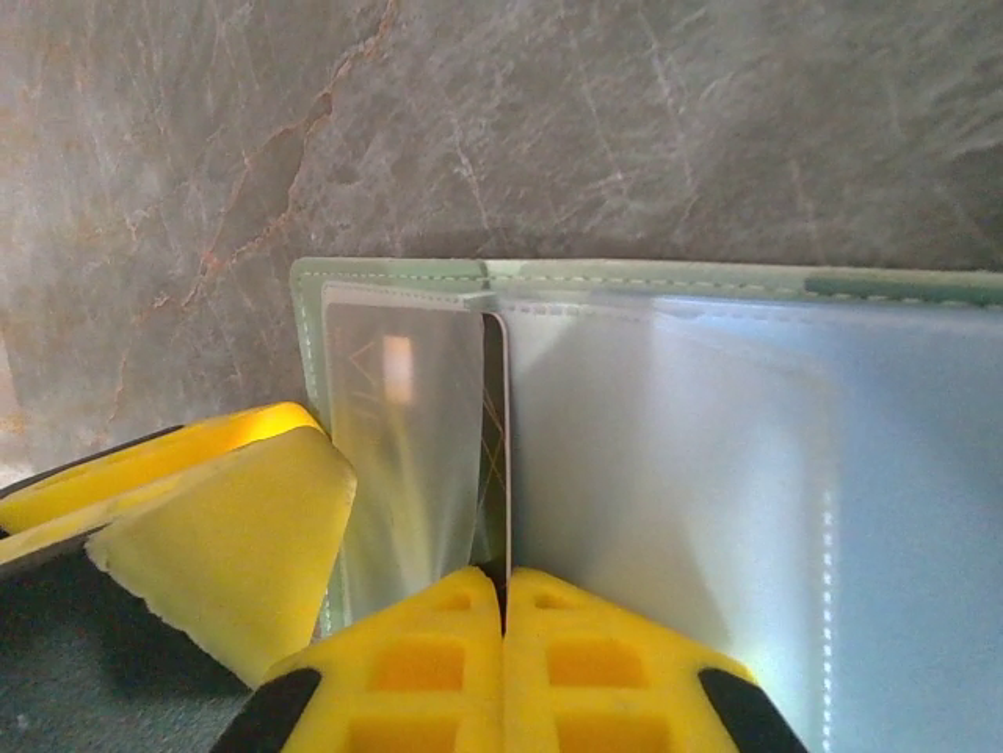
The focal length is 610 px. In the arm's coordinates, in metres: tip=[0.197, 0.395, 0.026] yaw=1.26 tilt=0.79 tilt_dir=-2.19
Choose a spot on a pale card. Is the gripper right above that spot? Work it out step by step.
Pale card: pixel (500, 424)
Going straight down, the gripper lands at: (547, 579)
Gap right in the image ≈ -0.005 m
Gap up in the image ≈ 0.026 m
Image right, in the arm's axes = (cos(yaw), sin(yaw)) = (cos(1.26), sin(1.26)) = (0.306, 0.952)
Image up, in the arm's axes = (-sin(yaw), cos(yaw)) = (-0.952, 0.306)
Move = gap right × image right + gap up × image up = -0.005 × (0.306, 0.952) + 0.026 × (-0.952, 0.306) = (-0.026, 0.003) m
Goal = tip + move = (0.197, 0.395) + (-0.026, 0.003) = (0.171, 0.398) m
Distance to move = √((-0.026)² + 0.003²) = 0.026 m
Lined up (within 0.02 m)? 0.026 ≥ 0.02, so no
